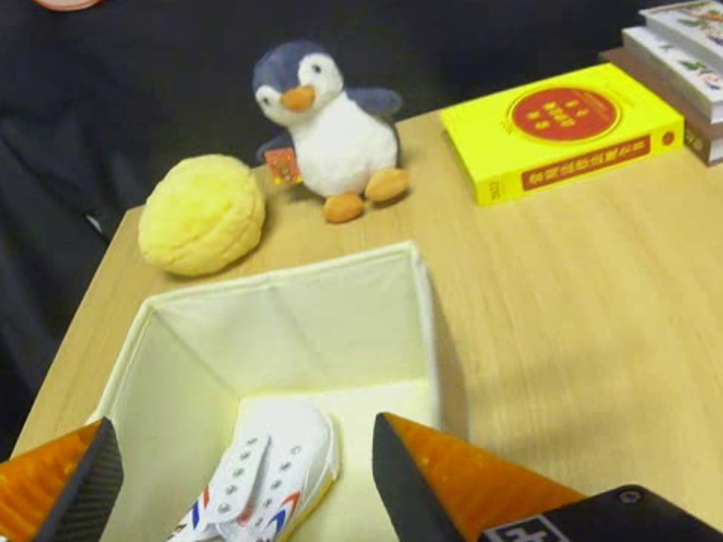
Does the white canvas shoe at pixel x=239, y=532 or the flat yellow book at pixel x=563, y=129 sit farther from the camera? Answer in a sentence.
The flat yellow book is the more distant one.
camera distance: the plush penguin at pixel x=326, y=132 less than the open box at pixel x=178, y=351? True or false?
false
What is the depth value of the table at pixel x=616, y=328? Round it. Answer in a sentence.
It's roughly 36 centimeters from the lens.
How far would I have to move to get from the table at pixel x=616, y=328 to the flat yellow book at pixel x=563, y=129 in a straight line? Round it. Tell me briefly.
roughly 27 centimeters
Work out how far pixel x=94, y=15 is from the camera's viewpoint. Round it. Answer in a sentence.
Pixel x=94, y=15 sits about 63 centimeters away.
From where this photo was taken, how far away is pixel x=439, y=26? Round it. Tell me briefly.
Maybe 66 centimeters.
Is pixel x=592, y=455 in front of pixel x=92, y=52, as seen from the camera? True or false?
true
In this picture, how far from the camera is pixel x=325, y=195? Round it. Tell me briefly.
Maybe 58 centimeters.
